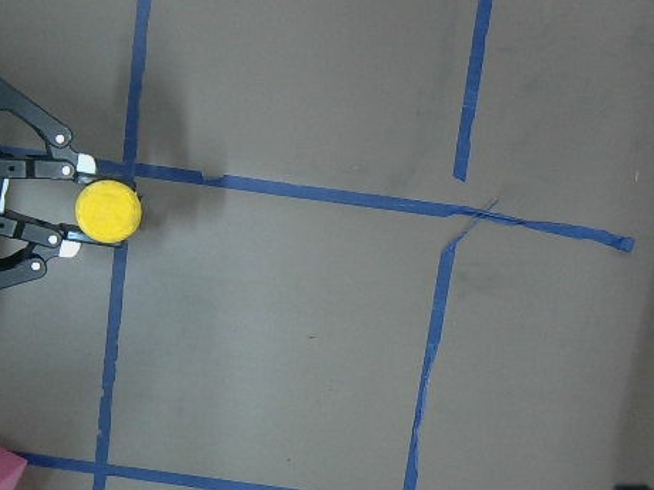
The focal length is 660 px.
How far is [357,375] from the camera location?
1.640ft

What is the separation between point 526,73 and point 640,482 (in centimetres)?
32.3

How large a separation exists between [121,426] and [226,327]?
0.378 feet

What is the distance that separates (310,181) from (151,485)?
0.880 ft

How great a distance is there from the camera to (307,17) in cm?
48.0

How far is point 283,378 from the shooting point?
503 mm

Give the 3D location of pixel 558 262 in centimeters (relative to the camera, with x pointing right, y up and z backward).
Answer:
(17.2, -1.3, -48.4)

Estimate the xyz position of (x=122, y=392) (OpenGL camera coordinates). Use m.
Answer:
(-0.157, -0.114, -0.512)

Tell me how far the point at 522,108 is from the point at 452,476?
11.15 inches

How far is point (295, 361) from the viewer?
502 mm

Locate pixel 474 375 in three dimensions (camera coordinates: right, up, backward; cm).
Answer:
(11.2, -9.9, -49.4)

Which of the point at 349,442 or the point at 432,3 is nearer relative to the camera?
the point at 432,3

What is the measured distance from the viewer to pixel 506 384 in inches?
19.42

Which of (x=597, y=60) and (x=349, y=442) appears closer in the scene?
(x=597, y=60)

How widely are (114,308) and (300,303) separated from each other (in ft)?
0.464

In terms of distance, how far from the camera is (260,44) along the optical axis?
0.483 metres

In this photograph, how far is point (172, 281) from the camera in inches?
19.79

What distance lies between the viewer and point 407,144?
483 millimetres

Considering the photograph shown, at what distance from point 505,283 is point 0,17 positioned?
41.7cm

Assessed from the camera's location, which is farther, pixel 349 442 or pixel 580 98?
pixel 349 442

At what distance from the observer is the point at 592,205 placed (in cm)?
47.8
